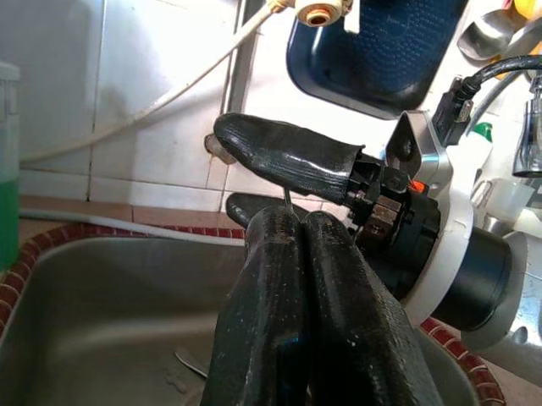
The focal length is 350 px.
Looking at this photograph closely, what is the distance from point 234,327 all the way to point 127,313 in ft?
1.49

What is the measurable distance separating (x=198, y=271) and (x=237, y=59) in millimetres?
302

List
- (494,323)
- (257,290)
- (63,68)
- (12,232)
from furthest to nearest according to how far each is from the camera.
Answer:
(63,68), (12,232), (494,323), (257,290)

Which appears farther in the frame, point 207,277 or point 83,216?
point 207,277

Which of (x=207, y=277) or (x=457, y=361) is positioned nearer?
(x=457, y=361)

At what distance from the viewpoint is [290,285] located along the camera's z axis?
0.208 feet

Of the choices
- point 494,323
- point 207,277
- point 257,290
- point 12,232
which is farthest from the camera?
point 207,277

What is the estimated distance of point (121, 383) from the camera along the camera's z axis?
0.40m

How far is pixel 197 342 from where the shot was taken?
485mm

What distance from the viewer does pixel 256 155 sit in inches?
5.79

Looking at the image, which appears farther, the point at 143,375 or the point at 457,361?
the point at 143,375

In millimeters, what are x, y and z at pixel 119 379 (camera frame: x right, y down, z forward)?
(-179, 207, 399)

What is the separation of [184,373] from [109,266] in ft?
0.54

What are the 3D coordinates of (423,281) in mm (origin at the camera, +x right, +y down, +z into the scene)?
(58, 29, 128)

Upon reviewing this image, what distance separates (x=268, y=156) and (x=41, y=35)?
0.40 metres

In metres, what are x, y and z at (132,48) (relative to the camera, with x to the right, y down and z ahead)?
(-0.179, -0.201, 0.432)

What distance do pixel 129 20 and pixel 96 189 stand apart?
0.747 ft

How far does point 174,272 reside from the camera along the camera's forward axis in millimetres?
468

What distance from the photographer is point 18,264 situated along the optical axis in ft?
1.03

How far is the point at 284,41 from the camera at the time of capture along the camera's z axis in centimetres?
50.9

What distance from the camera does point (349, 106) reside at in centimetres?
58.6

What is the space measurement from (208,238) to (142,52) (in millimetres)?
260

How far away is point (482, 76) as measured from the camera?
5.48 inches
